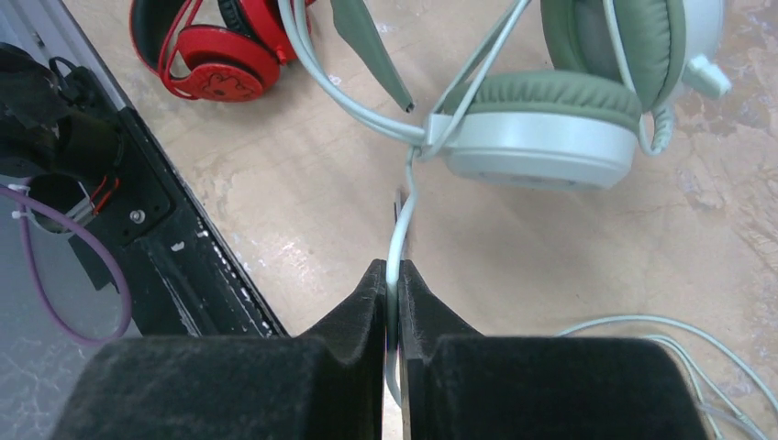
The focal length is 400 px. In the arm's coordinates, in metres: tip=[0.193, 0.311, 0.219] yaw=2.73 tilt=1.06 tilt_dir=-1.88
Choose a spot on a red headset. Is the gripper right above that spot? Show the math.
Red headset: pixel (233, 57)
Spot straight below the gripper: (433, 278)
Gap right in the image ≈ -0.157 m
Gap up in the image ≈ 0.180 m
Image right, in the arm's axes = (cos(yaw), sin(yaw)) = (cos(2.73), sin(2.73)) = (-0.916, 0.400)
Image up, in the arm's axes = (-sin(yaw), cos(yaw)) = (-0.400, -0.916)
Move = gap right · image right + gap up · image up = -0.157 · (-0.916, 0.400) + 0.180 · (-0.400, -0.916) = (0.072, -0.228) m
Goal = tip + move = (0.193, 0.311) + (0.072, -0.228) = (0.265, 0.083) m
Length of the move = √(0.072² + (-0.228)²) = 0.239 m
Lined up (within 0.02 m)? 0.239 ≥ 0.02, so no
